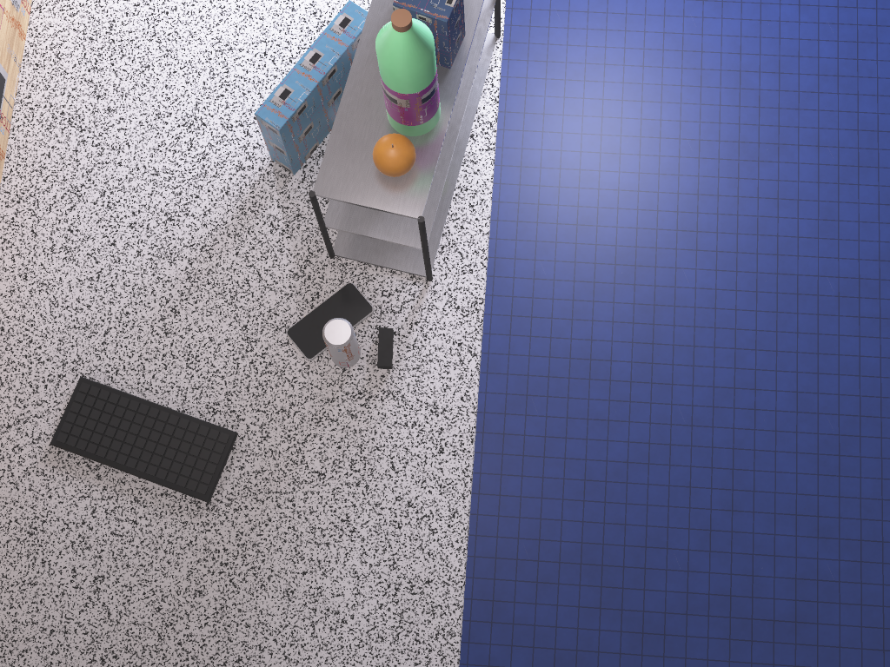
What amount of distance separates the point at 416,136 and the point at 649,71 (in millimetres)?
1259

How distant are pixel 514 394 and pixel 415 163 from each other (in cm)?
100.8

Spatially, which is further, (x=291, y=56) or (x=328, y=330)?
(x=291, y=56)

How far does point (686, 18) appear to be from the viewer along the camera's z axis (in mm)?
3531

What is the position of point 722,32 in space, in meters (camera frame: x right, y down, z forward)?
(0.664, -0.720, 3.517)

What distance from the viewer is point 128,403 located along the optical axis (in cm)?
256.7

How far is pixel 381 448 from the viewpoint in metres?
2.544

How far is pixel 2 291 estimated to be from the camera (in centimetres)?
265.4

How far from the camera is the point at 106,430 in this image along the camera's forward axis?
255.7 centimetres

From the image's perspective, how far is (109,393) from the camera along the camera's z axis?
8.449ft

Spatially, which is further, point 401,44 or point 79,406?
point 79,406

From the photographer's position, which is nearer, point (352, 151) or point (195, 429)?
point (352, 151)

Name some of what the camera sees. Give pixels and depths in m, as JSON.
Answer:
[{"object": "box", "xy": [311, 92], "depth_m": 2.532}, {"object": "block", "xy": [385, 348], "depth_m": 2.577}]

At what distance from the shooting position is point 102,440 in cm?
254.9

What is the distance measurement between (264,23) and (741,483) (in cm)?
140.7

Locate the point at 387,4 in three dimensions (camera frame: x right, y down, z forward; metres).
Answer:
(-0.097, -0.551, 2.465)

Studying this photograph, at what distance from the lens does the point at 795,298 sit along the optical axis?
10.885 feet

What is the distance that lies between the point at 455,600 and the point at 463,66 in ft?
2.919
